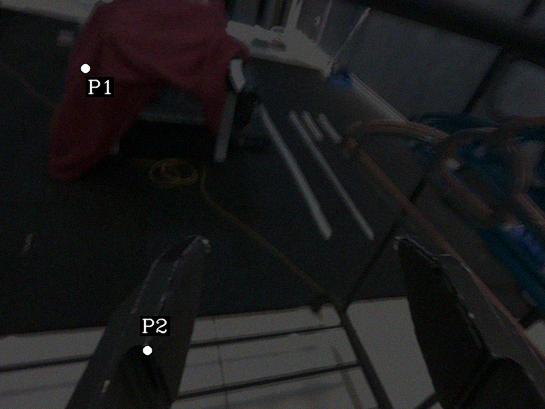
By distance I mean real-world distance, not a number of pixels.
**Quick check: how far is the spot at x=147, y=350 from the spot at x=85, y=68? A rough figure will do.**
My estimate is 1228 mm.

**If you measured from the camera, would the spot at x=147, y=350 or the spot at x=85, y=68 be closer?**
The spot at x=147, y=350 is nearer the lens.

